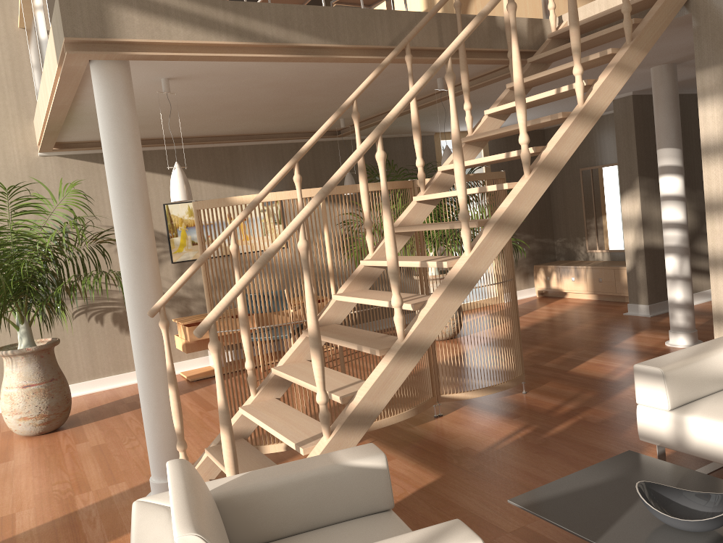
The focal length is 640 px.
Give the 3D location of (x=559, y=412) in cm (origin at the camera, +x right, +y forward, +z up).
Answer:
(132, 427, -94)

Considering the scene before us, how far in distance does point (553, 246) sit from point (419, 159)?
19.7 feet

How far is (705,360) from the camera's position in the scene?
315 cm

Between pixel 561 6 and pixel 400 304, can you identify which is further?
pixel 561 6

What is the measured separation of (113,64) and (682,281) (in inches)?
186

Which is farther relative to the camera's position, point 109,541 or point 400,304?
point 109,541

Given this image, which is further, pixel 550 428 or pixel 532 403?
pixel 532 403

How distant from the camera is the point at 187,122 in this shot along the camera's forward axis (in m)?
5.94

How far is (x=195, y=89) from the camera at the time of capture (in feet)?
15.1

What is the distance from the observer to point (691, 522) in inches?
79.9

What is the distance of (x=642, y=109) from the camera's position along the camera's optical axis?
22.5ft

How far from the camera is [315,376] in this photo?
8.79 ft

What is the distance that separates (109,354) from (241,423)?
143 inches

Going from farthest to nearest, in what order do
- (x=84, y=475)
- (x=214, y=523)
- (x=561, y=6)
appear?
(x=561, y=6) > (x=84, y=475) > (x=214, y=523)

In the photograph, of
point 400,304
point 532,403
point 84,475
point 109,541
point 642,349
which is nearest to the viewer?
point 400,304

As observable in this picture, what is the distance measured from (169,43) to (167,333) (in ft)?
5.01

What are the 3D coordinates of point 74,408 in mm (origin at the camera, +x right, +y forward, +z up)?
(-2634, 5895, -1256)

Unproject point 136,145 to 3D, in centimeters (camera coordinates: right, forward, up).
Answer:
(-121, 345, 68)

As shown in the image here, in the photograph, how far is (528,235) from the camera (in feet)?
30.3

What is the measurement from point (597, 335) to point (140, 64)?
482cm

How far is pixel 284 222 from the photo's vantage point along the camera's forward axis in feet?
24.4

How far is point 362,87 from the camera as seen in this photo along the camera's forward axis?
3.80 meters

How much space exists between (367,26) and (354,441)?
8.33 feet
